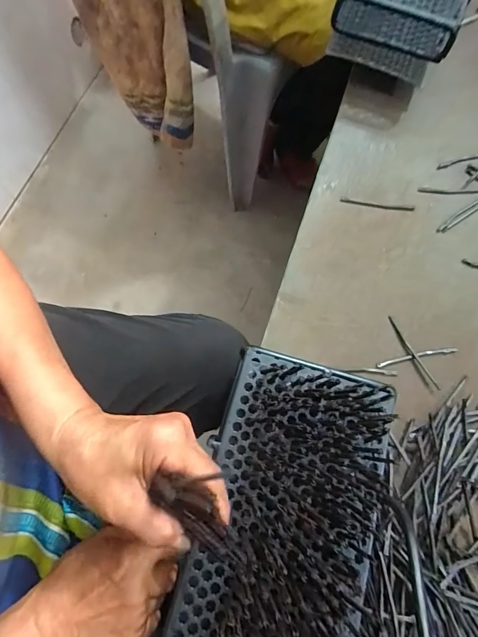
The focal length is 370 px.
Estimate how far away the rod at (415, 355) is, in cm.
41.9
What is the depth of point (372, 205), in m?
0.469
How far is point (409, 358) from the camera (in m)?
0.415
